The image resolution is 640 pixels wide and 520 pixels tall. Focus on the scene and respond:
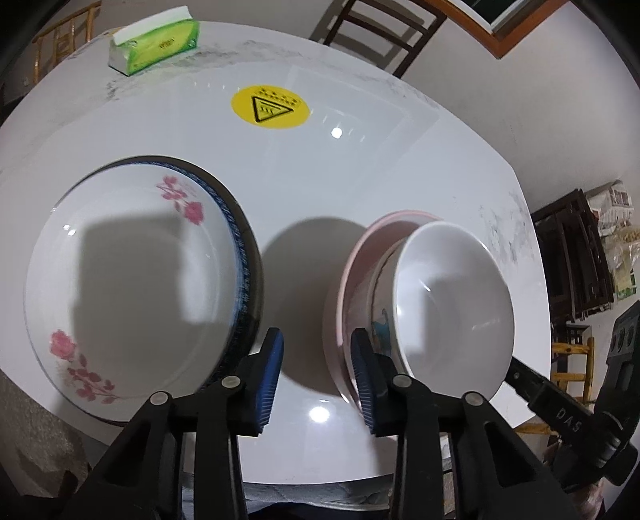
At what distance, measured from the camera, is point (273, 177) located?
215 millimetres

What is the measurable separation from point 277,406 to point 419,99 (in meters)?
0.599

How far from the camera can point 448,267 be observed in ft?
0.526

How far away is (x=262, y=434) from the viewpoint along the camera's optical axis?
0.489 feet

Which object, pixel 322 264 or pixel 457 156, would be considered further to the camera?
pixel 457 156

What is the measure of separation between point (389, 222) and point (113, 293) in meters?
0.197

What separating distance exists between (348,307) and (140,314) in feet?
0.466

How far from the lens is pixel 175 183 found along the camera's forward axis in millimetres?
143

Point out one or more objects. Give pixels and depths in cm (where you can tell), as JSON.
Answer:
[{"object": "dark shelf", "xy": [576, 256]}, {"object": "dark blue-rimmed plate", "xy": [250, 256], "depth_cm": 16.1}, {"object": "pink bowl", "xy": [355, 263]}, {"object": "green tissue pack", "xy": [154, 41]}, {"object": "white bowl", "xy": [452, 303], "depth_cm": 16.7}, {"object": "yellow warning sticker", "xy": [270, 107], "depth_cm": 24.4}]

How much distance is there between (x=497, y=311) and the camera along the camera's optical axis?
14.4 cm

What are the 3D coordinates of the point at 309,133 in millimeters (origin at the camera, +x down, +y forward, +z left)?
(-158, 251, 10)

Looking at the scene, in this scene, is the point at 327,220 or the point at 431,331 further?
the point at 327,220

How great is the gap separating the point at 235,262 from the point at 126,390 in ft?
0.411

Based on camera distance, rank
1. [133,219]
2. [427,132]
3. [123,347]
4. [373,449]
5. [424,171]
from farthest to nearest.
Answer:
[427,132], [424,171], [373,449], [133,219], [123,347]

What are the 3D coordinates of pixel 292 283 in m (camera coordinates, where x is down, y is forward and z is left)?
(0.009, 0.193, 0.021)

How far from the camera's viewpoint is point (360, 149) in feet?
0.892

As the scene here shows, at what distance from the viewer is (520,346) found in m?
0.300

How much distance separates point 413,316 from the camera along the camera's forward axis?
17.2 centimetres
